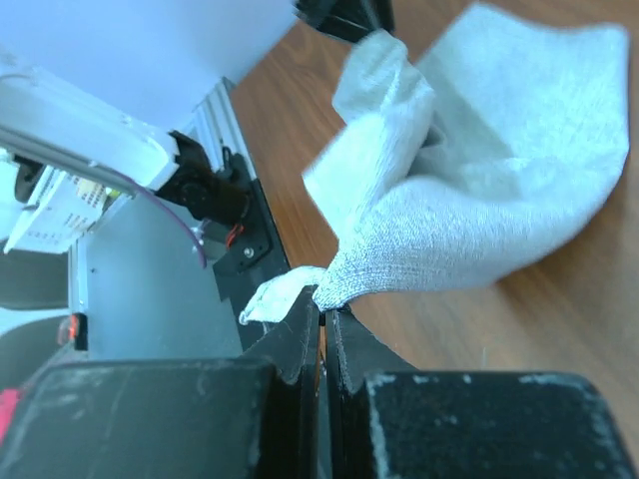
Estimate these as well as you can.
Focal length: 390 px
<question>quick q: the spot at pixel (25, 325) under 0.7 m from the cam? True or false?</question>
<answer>false</answer>
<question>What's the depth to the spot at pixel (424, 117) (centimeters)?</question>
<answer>Relative to the camera, the spot at pixel (424, 117) sits at a depth of 26.6 cm.</answer>
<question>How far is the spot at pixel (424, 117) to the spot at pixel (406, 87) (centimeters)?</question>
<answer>distance from the spot at pixel (424, 117) to the spot at pixel (406, 87) is roughly 3.3 cm</answer>
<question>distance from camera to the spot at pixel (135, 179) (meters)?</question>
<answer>Measured from the camera, the spot at pixel (135, 179) is 0.451 m away.</answer>
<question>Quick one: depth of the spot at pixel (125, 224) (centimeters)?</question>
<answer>From where the picture was taken, the spot at pixel (125, 224) is about 82.3 cm away.</answer>
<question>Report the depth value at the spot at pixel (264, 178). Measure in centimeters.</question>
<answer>The distance from the camera to the spot at pixel (264, 178) is 59.9 cm.</answer>
